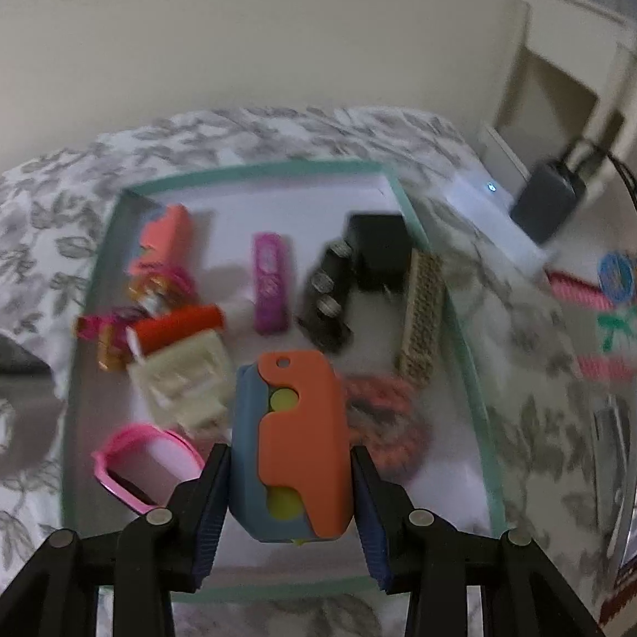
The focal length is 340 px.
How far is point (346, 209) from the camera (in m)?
0.258
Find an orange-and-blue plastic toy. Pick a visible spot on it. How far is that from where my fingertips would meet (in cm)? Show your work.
Where the fingertips would meet: at (288, 457), depth ≈ 12.9 cm
Orange-and-blue plastic toy: at (291, 444), depth ≈ 10.8 cm
Forward = object depth - fingertip depth = 10.8 - 12.9 = -2.1 cm
Right of the fingertips ≈ 0.1 cm
Down from the fingertips ≈ -1.0 cm
Total distance = sqrt(forward^2 + right^2 + down^2) = sqrt((-2.1)^2 + 0.1^2 + (-1.0)^2) = 2.3 cm
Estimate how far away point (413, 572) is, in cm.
6.3
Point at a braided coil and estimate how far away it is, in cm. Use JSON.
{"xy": [385, 417], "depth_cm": 16.1}
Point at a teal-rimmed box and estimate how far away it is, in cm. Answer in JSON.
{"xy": [467, 364], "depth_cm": 17.6}
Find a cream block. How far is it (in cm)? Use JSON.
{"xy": [184, 387], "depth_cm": 17.0}
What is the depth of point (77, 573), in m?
0.057
